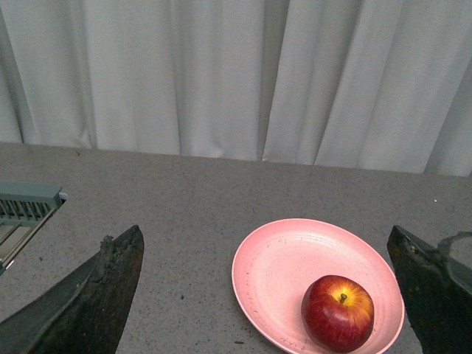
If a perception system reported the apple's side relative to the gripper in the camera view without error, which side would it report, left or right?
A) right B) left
A) right
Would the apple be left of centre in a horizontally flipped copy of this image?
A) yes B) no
A) yes
